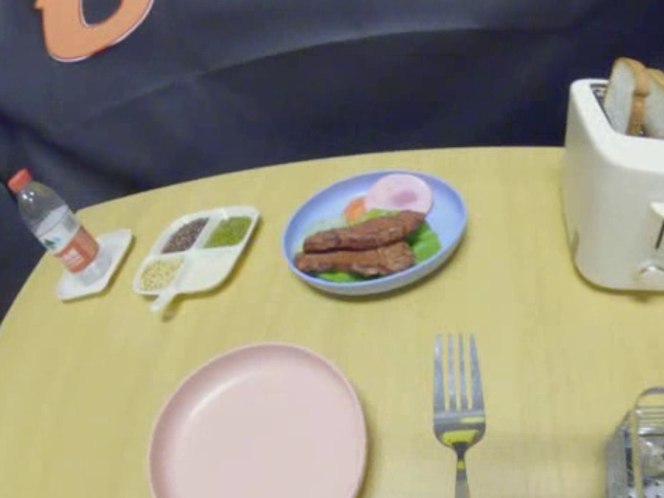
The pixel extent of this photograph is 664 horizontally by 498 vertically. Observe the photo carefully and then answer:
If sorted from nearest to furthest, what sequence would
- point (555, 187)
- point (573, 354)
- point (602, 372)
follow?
point (602, 372) → point (573, 354) → point (555, 187)

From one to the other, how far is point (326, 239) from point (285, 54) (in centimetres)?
42.1

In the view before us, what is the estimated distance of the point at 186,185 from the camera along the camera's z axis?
78.5 cm

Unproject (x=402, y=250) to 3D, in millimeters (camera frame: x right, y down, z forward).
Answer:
(70, 2, 451)

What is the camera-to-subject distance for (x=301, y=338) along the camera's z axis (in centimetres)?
44.1

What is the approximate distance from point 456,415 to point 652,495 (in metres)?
0.21

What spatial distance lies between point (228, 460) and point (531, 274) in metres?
0.36

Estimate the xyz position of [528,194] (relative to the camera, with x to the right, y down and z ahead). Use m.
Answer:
(0.239, -0.087, 0.531)

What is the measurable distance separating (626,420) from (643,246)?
187 millimetres

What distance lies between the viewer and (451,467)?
29.1cm

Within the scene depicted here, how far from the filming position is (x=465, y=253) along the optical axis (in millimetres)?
478

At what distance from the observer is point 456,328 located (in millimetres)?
399

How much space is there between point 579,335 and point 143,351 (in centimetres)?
47.3

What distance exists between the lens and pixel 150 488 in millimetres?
309

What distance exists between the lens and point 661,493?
8.22 inches

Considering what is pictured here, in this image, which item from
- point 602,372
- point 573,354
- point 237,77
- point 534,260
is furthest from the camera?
point 237,77

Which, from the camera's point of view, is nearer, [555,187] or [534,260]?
[534,260]

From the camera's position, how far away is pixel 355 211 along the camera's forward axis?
55.5 centimetres

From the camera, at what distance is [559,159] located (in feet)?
1.90

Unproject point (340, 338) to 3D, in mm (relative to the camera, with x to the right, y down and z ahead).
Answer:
(7, 97, 427)

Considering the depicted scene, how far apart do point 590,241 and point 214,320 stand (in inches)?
15.85

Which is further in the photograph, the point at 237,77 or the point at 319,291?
the point at 237,77

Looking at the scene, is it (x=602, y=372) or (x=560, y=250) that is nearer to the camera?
(x=602, y=372)
